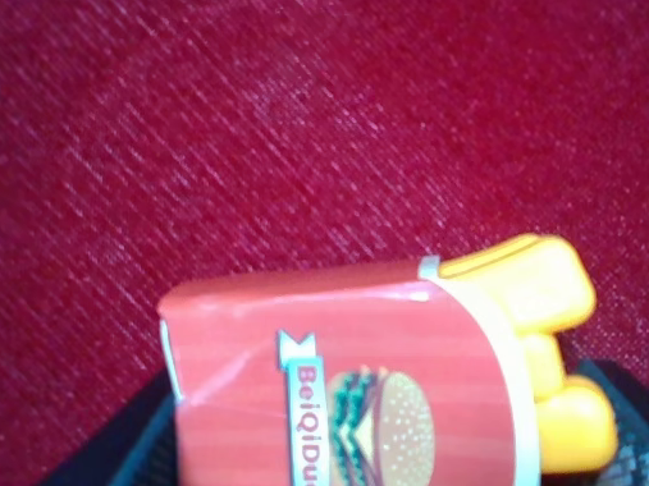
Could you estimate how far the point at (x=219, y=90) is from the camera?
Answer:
About 12.9 centimeters
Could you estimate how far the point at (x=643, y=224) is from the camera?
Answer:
About 12.5 centimeters
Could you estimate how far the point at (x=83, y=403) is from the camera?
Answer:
About 13.4 centimeters
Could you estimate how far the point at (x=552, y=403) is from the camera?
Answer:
About 9.7 centimeters
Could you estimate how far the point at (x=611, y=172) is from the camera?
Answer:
About 12.5 centimeters
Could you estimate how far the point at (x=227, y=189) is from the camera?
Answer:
About 13.0 centimeters
